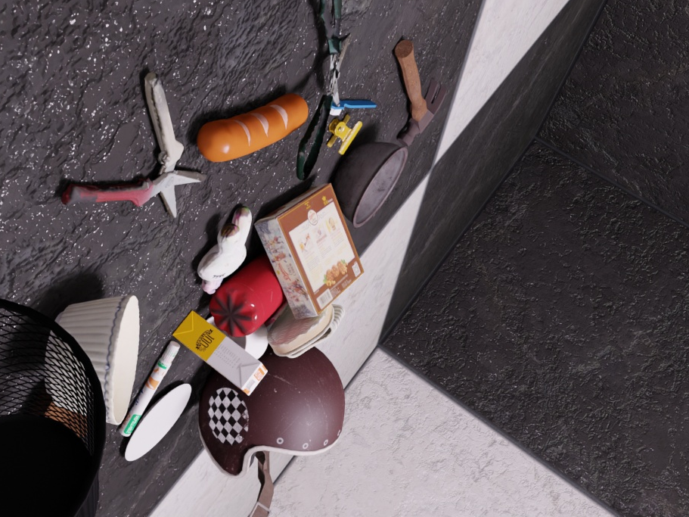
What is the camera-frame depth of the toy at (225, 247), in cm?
83.0
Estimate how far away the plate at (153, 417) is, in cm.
101.2
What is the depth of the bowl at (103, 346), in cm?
62.1
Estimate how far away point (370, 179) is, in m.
1.052
